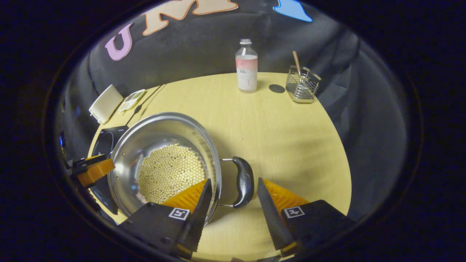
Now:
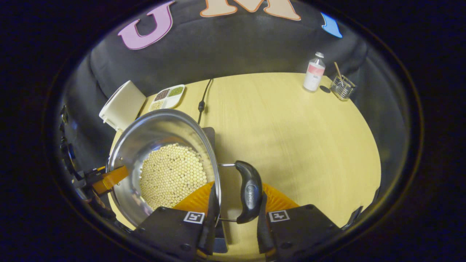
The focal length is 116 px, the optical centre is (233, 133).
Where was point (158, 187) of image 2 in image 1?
[158, 182]
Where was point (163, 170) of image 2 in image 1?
[164, 167]
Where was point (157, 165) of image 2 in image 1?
[158, 162]
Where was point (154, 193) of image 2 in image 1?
[153, 188]
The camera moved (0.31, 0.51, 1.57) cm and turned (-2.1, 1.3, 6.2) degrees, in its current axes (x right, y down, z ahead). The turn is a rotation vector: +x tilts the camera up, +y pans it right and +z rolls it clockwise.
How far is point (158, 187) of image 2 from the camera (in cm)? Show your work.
In image 1: (158, 182)
Lens distortion: too large to triangulate
Depth ≈ 19.6 cm
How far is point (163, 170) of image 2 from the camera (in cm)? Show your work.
In image 1: (164, 167)
Lens distortion: too large to triangulate
Depth ≈ 21.5 cm
